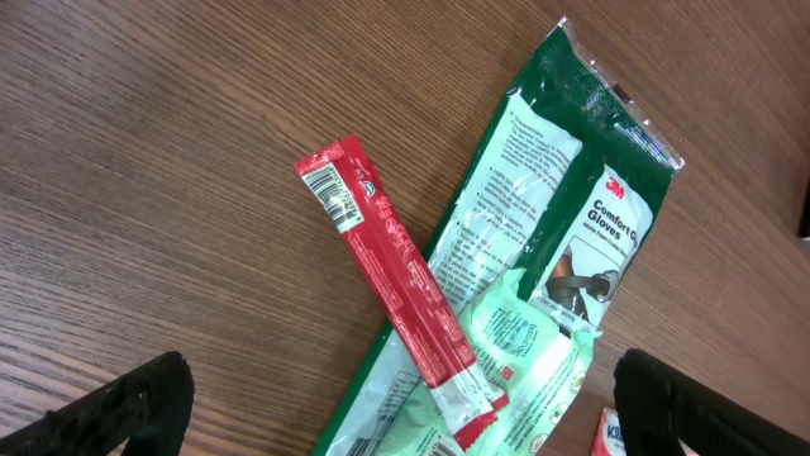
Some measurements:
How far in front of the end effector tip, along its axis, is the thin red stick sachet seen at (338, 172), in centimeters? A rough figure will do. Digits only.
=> 11
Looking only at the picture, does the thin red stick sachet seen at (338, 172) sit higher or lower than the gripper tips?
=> higher
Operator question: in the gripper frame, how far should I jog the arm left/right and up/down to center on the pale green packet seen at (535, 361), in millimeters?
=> right by 65, down by 76
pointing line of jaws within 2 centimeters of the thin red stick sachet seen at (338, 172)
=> no
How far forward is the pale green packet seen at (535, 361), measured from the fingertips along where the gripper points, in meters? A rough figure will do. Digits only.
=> 0.08
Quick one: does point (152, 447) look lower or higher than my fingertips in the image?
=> lower
